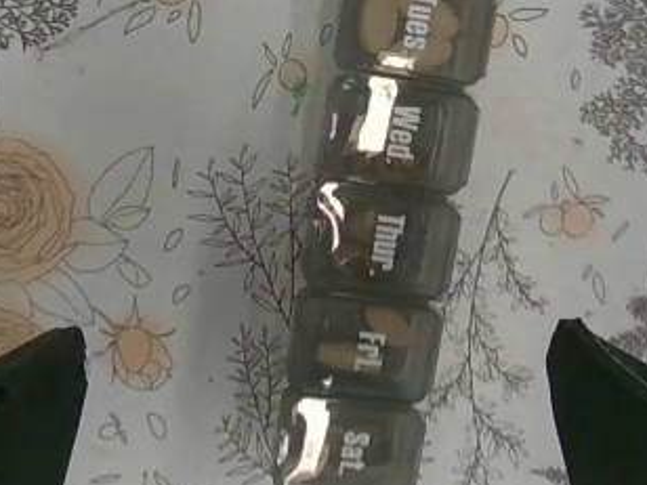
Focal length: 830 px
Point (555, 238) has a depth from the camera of 9.6in.
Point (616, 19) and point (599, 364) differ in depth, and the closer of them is point (599, 364).
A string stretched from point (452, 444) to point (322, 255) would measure 3.1in.
